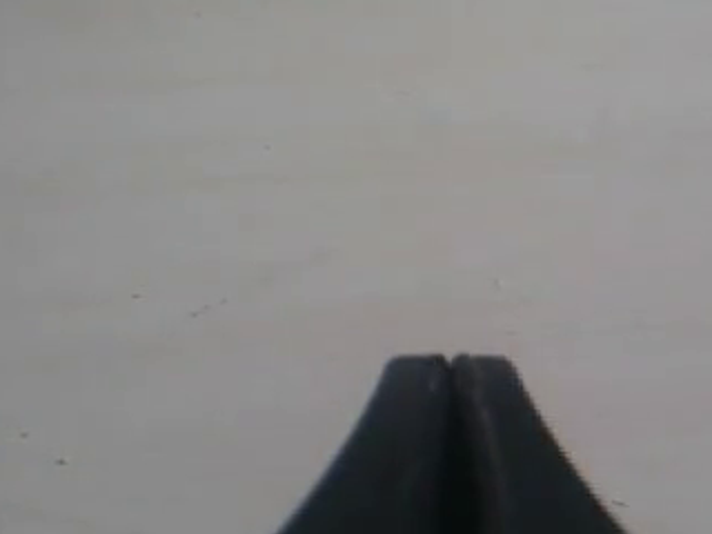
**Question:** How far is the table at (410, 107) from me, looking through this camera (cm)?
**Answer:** Around 47 centimetres.

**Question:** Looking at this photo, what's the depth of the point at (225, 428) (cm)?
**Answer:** About 34 centimetres from the camera.

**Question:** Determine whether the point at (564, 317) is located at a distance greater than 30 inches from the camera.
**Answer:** Nope.

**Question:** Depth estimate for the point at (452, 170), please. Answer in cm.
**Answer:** Looks like 44 centimetres.

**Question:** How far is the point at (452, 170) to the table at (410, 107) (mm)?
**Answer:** Just about 47 millimetres.

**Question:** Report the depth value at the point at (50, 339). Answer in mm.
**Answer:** Its depth is about 372 millimetres.

